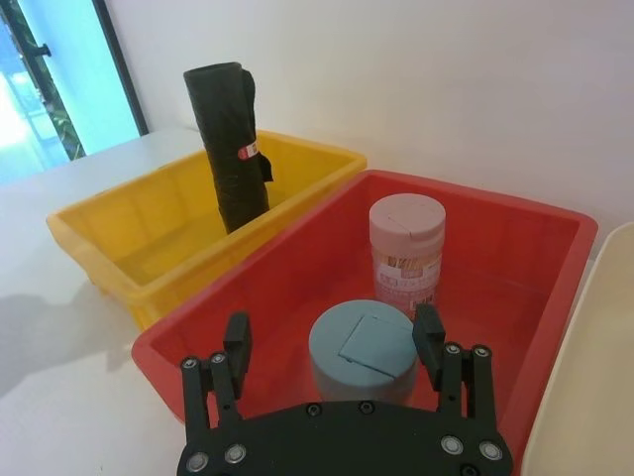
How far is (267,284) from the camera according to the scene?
0.867 ft

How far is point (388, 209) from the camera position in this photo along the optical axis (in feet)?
0.837

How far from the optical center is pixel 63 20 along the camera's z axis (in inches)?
37.03

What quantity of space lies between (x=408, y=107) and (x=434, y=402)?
276mm

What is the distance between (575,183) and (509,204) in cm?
8.7

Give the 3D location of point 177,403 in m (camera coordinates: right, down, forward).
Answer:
(-0.062, 0.072, 0.170)

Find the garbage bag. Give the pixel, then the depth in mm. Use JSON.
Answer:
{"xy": [230, 145], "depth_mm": 332}

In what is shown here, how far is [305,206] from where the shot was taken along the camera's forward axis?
316mm

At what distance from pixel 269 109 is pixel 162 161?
0.614 ft

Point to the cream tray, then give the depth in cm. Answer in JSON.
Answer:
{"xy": [594, 377], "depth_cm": 23.2}

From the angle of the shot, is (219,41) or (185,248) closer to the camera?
(185,248)

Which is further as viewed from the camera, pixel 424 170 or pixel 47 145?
pixel 47 145

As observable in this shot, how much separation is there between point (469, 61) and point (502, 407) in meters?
0.267

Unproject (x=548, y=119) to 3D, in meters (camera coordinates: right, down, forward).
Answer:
(0.182, -0.094, 0.306)

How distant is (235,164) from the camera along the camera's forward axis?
1.119ft

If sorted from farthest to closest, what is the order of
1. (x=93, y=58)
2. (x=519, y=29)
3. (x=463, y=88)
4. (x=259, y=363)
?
(x=93, y=58), (x=463, y=88), (x=519, y=29), (x=259, y=363)

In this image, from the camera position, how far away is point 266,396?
24.3 cm

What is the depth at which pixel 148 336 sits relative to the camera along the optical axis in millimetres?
203

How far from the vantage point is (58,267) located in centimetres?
38.1
